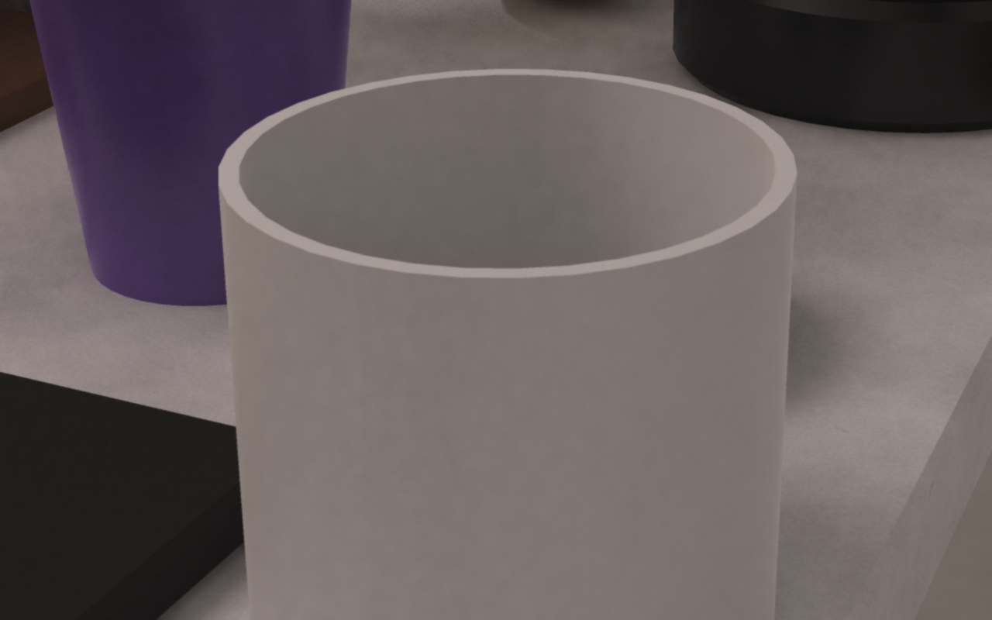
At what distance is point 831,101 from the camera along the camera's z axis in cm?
54.8

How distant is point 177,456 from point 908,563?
13.2cm

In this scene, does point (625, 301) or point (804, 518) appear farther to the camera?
point (804, 518)

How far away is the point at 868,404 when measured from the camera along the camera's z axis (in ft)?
1.35

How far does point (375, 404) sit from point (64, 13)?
0.18 m

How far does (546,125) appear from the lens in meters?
0.35

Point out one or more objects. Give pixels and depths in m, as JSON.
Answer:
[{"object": "mug", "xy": [505, 376], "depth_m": 0.279}]

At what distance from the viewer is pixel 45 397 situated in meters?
0.39

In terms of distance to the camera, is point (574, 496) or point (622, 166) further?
point (622, 166)

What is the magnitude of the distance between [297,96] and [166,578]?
13.4 cm

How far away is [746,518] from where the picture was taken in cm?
30.9

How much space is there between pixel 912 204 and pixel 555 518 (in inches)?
9.49

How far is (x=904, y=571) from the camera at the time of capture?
0.38 m

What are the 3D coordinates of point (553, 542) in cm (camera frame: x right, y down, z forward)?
(0.8, 3.2, 29.1)

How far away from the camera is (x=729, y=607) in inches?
12.29

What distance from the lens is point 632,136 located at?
0.35 meters

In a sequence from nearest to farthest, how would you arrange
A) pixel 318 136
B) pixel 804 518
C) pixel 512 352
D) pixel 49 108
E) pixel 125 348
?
1. pixel 512 352
2. pixel 318 136
3. pixel 804 518
4. pixel 125 348
5. pixel 49 108

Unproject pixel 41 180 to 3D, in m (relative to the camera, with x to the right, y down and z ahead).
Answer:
(-0.113, -0.032, 0.527)
